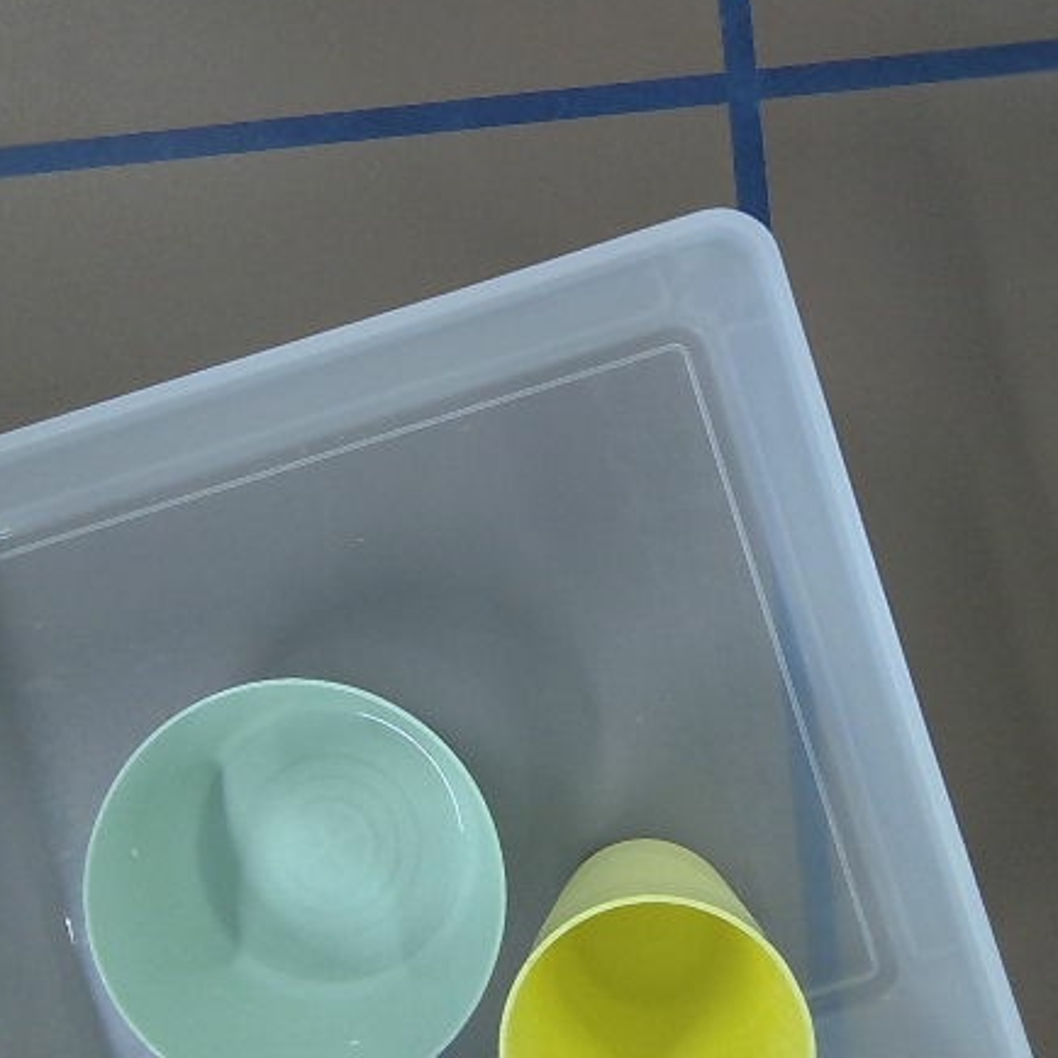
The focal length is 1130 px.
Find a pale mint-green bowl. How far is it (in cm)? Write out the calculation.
Pixel: (296, 876)
Edges: (86, 869), (500, 869)
Size in pixels = 500 - 86 = 414 px
Real size ≈ 11.9 cm
Depth = focal length · real size / size in pixels = 1130 · 11.9 / 414 = 32.5 cm
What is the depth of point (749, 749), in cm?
36.0
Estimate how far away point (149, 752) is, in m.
0.34
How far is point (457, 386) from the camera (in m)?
0.36
